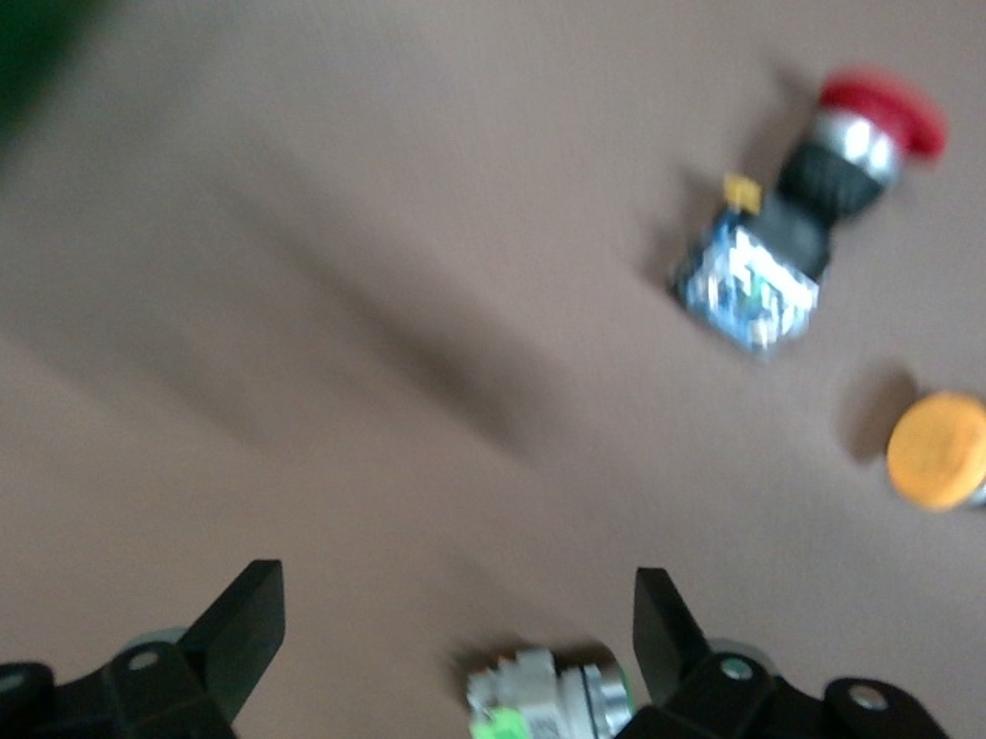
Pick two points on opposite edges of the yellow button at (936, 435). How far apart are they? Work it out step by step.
Physical size ≈ 3.8 cm
Opposite edges: (936, 394), (936, 508)
Size in pixels = 508 - 394 = 114 px
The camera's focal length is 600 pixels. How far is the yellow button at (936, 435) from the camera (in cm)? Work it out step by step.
Depth = focal length · physical size / size in pixels = 600 · 3.8 / 114 = 20.0 cm
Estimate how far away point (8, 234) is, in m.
0.20
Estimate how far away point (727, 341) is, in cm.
20.8
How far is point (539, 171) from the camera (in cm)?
19.3
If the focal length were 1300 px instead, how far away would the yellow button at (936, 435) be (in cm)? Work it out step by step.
Depth = focal length · physical size / size in pixels = 1300 · 3.8 / 114 = 43.3 cm
